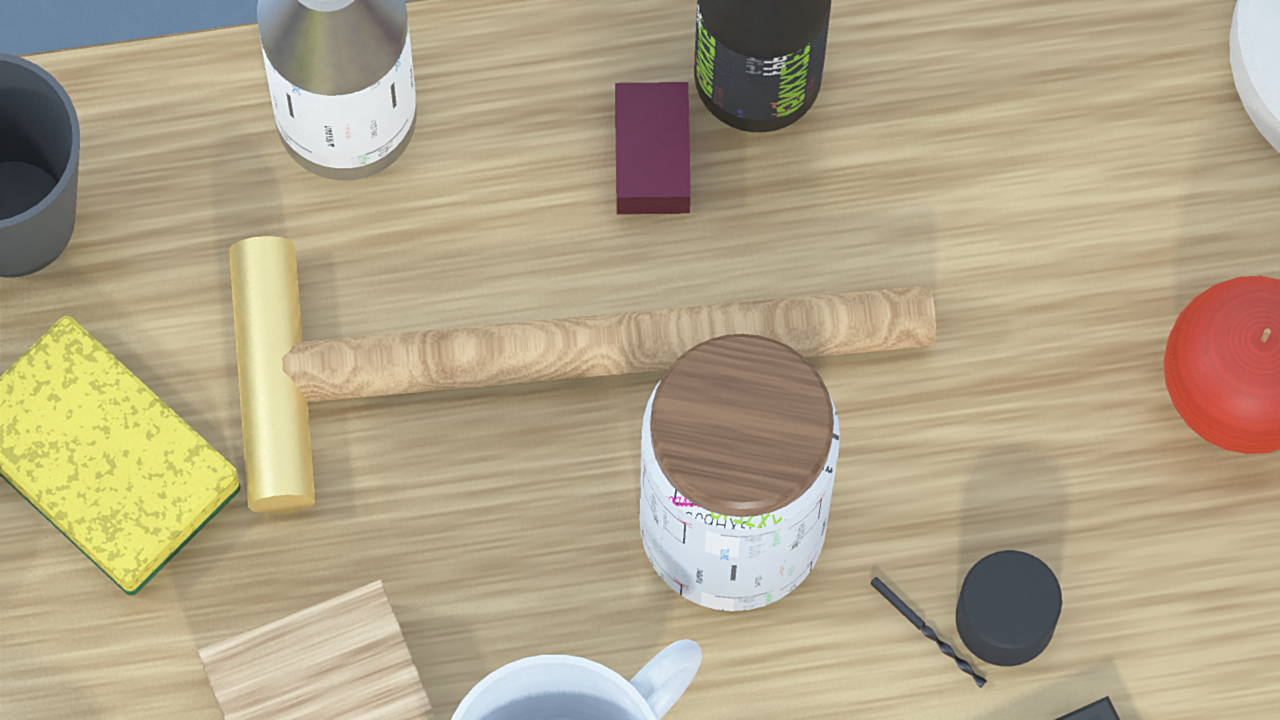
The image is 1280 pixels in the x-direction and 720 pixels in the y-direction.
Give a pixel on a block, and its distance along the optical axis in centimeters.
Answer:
(652, 148), 199.2 centimeters

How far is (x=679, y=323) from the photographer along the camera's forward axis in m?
1.964

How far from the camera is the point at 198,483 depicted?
1943 mm

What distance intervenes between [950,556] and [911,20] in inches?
9.19

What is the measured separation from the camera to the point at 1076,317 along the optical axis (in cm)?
199.3

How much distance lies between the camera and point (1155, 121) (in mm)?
2020

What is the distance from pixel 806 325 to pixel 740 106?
9.8 cm

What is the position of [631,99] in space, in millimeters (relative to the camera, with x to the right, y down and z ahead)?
(-4, -107, 1999)

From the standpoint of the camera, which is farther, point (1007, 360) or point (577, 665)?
point (1007, 360)

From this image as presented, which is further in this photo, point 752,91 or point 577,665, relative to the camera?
point 752,91

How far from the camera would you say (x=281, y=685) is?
1.905 m

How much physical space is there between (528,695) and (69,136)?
290mm

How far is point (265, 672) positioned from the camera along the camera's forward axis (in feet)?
6.255

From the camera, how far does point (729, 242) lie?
200.2 cm

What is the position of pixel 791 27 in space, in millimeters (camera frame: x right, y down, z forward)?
(60, -132, 1920)

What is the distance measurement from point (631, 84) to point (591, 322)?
0.106 meters

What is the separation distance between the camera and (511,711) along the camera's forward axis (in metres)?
1.909
